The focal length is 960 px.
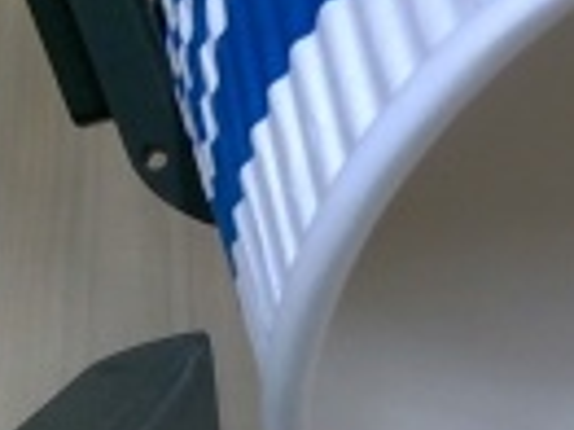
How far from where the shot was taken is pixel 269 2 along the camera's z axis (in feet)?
0.296

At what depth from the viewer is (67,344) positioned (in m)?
0.236

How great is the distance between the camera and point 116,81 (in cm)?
12.5

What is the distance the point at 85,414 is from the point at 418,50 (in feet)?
0.122

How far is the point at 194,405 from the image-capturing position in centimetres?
8.2

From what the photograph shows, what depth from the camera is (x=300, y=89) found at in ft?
0.258

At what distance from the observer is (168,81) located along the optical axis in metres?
0.125

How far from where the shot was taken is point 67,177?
27.1 centimetres

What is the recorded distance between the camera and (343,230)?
67mm

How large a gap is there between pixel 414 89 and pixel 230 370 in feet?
0.544

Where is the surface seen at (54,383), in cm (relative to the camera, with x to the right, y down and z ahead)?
(-5.1, 3.9, 23.0)

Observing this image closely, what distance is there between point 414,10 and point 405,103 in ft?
0.037

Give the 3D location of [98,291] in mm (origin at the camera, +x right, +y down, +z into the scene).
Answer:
(-44, 19, 245)

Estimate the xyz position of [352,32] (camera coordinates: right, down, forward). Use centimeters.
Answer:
(0.5, -1.4, 7.7)

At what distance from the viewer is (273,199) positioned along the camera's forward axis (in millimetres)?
77
